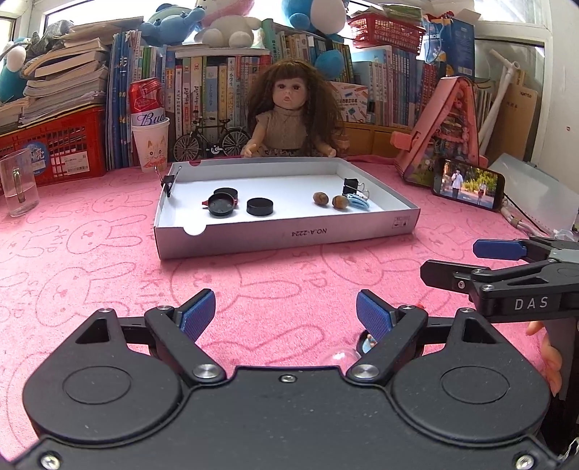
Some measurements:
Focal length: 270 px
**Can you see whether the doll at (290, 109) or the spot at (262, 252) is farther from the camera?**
the doll at (290, 109)

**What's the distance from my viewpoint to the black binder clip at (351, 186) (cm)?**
38.8 cm

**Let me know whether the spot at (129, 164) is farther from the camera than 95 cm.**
no

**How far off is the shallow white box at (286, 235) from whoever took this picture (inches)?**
10.3 in

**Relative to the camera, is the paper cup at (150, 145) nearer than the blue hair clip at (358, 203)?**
no

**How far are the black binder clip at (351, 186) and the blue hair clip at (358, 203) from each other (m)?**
0.029 m

